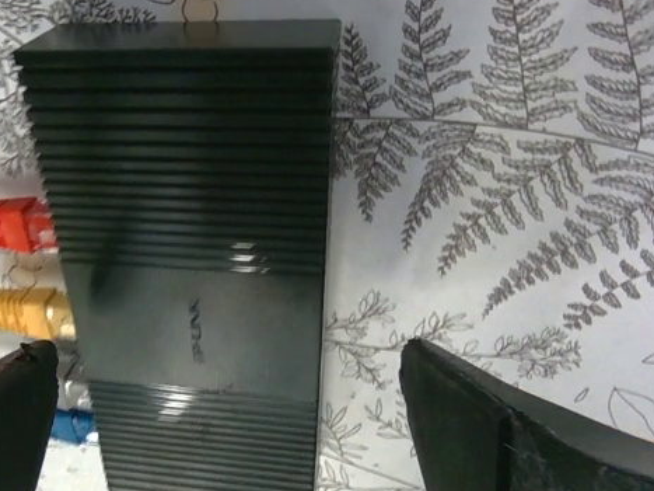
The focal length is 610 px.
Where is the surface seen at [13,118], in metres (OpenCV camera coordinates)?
(-0.083, -0.034, 0.152)

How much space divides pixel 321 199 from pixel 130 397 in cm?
8.1

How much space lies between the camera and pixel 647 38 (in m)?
0.140

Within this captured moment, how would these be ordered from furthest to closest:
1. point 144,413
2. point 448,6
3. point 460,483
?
point 144,413 → point 448,6 → point 460,483

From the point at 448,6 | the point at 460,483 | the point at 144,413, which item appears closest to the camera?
the point at 460,483

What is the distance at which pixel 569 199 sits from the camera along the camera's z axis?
158mm

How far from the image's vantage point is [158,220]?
5.26 inches

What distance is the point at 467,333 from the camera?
0.585 feet

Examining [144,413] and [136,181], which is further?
[144,413]

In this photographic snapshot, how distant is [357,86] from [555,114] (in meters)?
0.045

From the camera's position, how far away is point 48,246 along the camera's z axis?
15.0 cm

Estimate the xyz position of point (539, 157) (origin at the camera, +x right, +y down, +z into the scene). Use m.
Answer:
(0.049, -0.020, 0.153)

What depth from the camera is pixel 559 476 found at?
8.2cm

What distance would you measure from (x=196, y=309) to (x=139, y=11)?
71mm

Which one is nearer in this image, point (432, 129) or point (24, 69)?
point (24, 69)

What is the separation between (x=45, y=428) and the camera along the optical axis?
0.425 feet

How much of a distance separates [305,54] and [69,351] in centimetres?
12.2

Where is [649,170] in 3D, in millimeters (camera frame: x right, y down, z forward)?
(73, -17, 154)

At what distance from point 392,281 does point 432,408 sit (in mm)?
48

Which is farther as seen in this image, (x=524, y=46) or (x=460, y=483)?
(x=524, y=46)

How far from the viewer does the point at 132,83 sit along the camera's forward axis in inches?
4.64

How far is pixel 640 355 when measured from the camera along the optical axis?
0.589ft

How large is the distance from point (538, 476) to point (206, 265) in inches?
3.23
